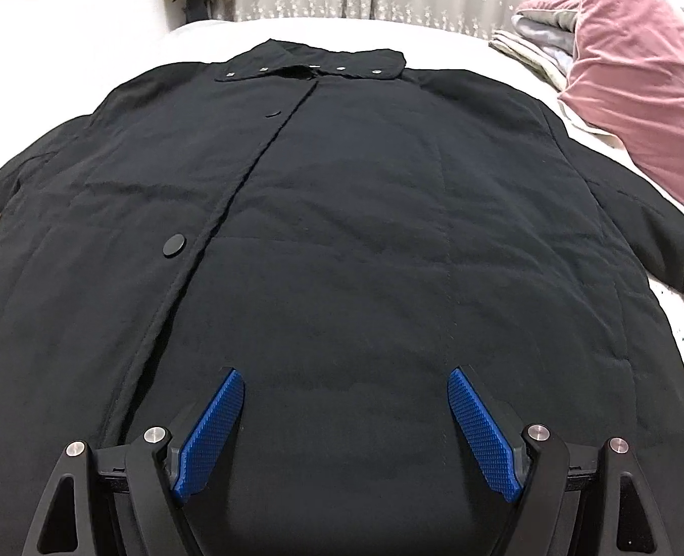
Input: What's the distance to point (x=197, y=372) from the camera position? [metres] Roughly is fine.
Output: Roughly 0.11 m.
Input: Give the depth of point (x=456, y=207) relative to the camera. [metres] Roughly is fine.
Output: Roughly 0.16 m.
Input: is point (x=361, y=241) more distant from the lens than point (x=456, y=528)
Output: Yes.
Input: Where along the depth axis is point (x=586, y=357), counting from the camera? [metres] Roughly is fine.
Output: Roughly 0.11 m.
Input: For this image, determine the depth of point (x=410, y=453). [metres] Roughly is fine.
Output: Roughly 0.10 m.
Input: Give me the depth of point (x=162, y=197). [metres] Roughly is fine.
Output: Roughly 0.16 m.
